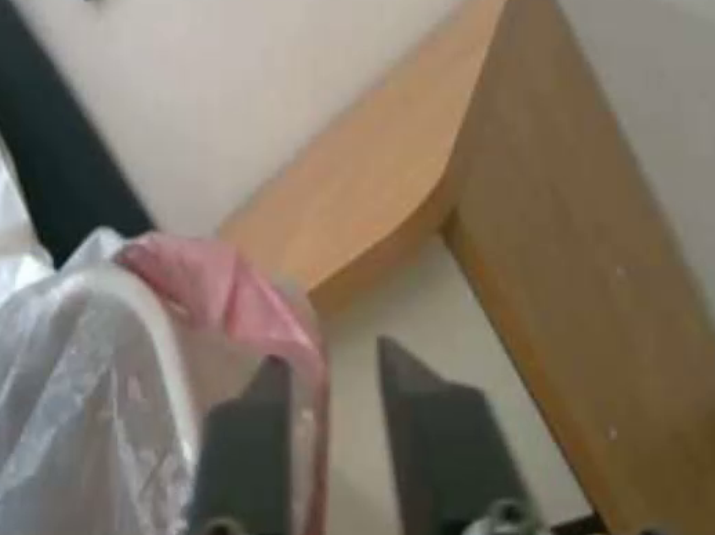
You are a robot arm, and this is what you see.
| the surface at (527,101) camera depth | 45 cm |
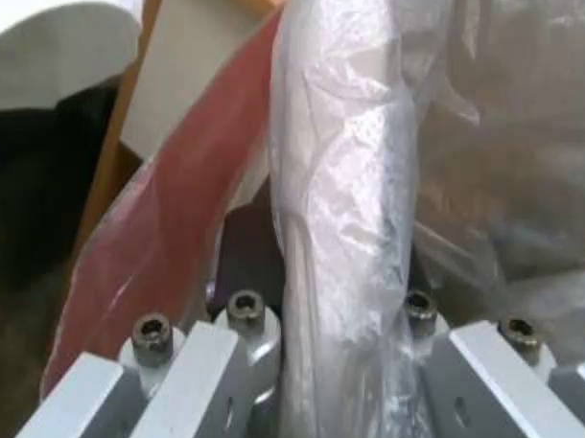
| the surface at (16,214) camera depth | 64 cm |
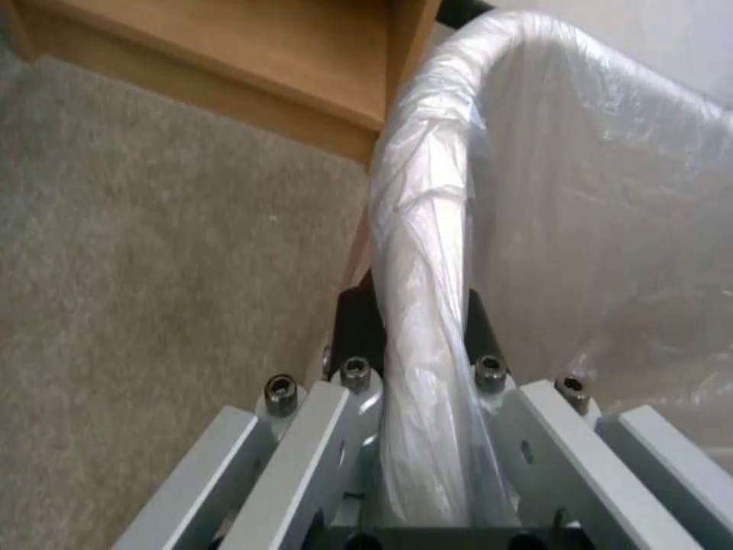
| the surface at (191,336) camera depth | 34 cm |
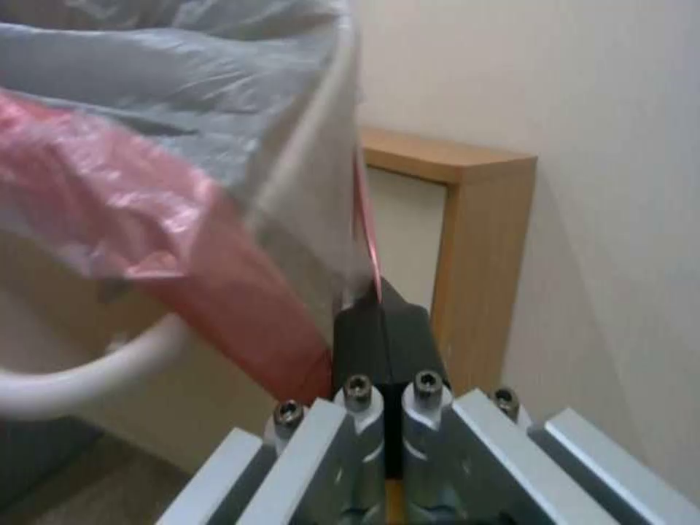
| the surface at (658,243) camera depth | 49 cm |
